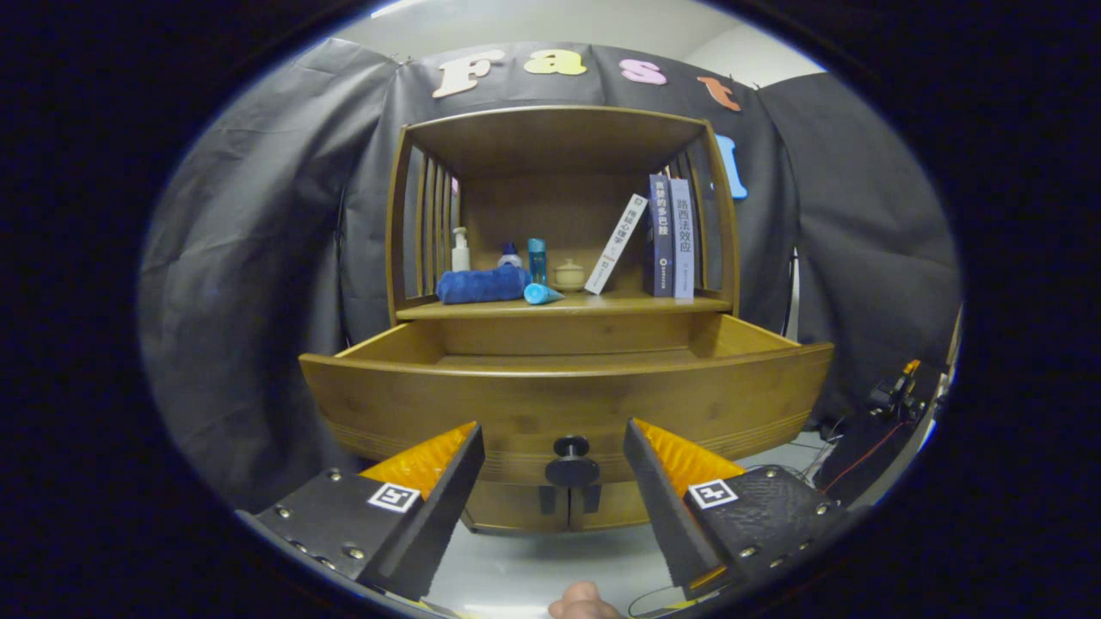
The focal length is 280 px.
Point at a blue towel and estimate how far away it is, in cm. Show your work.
Position in the image: (468, 286)
Edge pixels: (436, 287), (530, 280)
Size in the image = √((530 − 436)² + (287 − 280)²) = 94 px
True size ≈ 17.2 cm
Distance = focal length × true size / size in the image = 280 × 17.2 / 94 = 51.2 cm
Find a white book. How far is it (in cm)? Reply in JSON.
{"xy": [636, 205], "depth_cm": 51.8}
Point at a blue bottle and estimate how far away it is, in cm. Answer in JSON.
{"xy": [537, 248], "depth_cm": 63.3}
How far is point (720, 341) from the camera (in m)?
0.391
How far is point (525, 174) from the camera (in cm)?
67.2
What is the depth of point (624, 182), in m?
0.689
